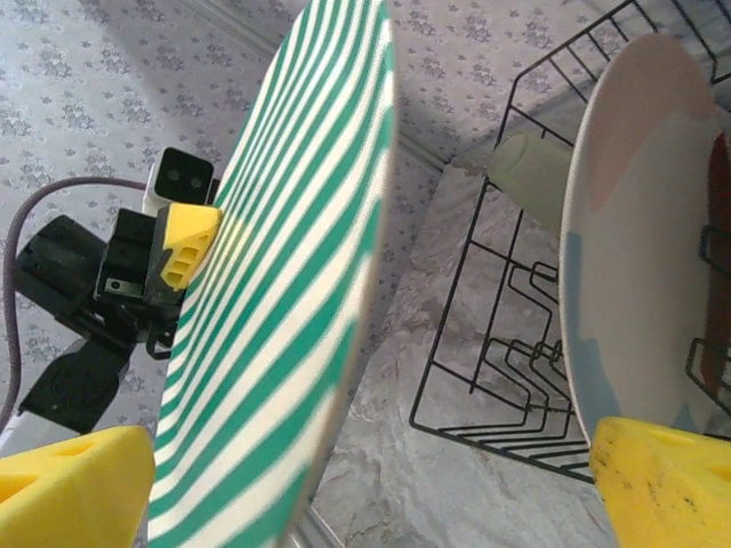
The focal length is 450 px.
<question>If grasping right here misses the pale cup located at (531, 171), was the gripper too far to the right or left in the camera view?</question>
<answer>left</answer>
<question>After spinning the image half a turn, is the pale cup located at (531, 171) on the right-hand side?</question>
<answer>no</answer>
<question>Would taping a card over the left half of the image leave the plain white plate located at (640, 251) mostly uncovered?</question>
<answer>yes</answer>
